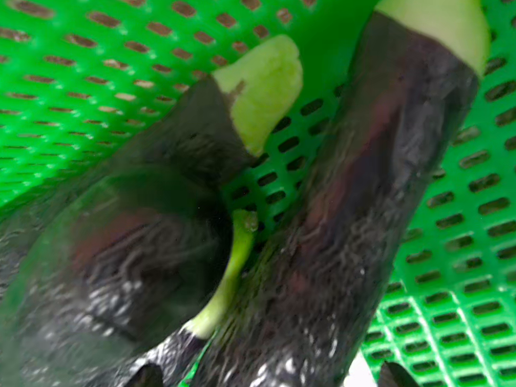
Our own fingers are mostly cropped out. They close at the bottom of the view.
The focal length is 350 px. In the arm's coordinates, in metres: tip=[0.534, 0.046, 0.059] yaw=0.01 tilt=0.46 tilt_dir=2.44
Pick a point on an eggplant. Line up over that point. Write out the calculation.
Eggplant: at (367, 181)
Spot straight below the gripper: (268, 379)
Gap right in the picture ≈ 0.023 m
Gap up in the picture ≈ 0.051 m
Picture right, in the arm's axes = (cos(yaw), sin(yaw)) = (cos(0.01), sin(0.01)) = (1.000, 0.010)
Picture up, in the arm's axes = (-sin(yaw), cos(yaw)) = (-0.010, 1.000)
Move = gap right * picture right + gap up * picture up = 0.023 * (1.000, 0.010) + 0.051 * (-0.010, 1.000) = (0.022, 0.051) m
Target = tip + move = (0.534, 0.046) + (0.022, 0.051) = (0.556, 0.097) m
Length of the move = sqrt(0.022^2 + 0.051^2) = 0.056 m
Lined up before the move (within 0.02 m)? 0.056 >= 0.02, so no
